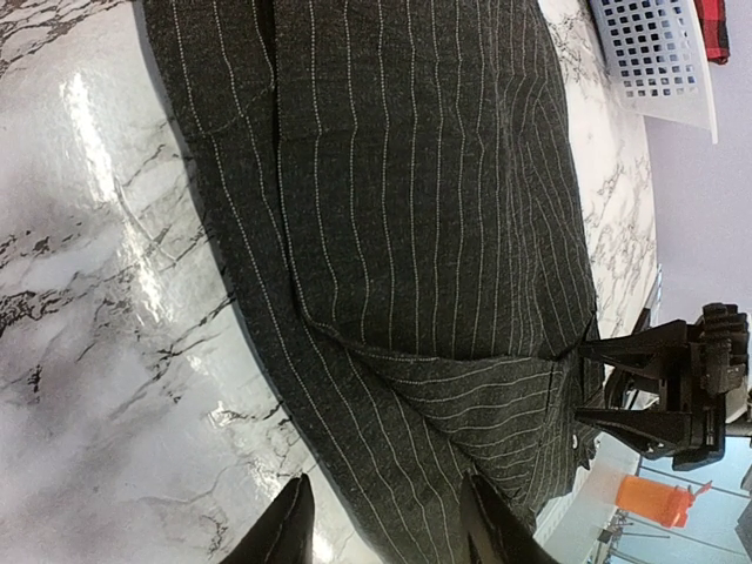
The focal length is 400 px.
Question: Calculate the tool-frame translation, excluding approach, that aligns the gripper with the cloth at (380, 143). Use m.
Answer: 0.00 left, 0.08 up

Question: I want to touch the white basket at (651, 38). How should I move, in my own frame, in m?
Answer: 0.24 right, 0.19 up, 0.26 forward

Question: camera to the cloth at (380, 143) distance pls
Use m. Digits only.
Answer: 0.12

